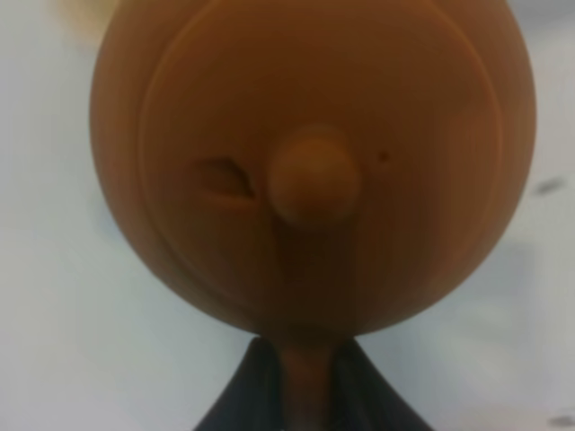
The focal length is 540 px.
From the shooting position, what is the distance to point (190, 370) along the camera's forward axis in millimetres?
268

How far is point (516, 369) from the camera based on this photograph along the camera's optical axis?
224 mm

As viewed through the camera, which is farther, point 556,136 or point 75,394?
point 75,394

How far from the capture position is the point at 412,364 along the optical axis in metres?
0.242

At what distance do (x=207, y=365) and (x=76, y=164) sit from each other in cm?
11.2

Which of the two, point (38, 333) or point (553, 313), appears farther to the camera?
point (38, 333)

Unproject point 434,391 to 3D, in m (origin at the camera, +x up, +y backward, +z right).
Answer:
(-0.076, -0.241, 0.062)

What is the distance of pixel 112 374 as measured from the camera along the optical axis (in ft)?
0.920

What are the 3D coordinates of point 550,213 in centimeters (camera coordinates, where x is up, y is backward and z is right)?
(0.2, -20.3, 9.5)

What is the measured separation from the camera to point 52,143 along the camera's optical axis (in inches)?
9.86

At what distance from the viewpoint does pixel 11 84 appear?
0.244m

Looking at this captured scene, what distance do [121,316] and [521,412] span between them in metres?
0.186

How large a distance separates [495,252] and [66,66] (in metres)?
0.190

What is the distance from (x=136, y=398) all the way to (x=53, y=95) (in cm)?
15.3

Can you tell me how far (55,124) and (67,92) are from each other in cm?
1.8

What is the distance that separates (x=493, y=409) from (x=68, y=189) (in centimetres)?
21.3

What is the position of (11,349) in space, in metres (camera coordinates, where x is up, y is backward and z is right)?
(-0.071, -0.298, -0.152)

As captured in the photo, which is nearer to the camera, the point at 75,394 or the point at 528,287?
the point at 528,287

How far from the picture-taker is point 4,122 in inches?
10.04

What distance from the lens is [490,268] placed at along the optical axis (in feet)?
0.713

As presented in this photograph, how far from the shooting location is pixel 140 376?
0.909ft
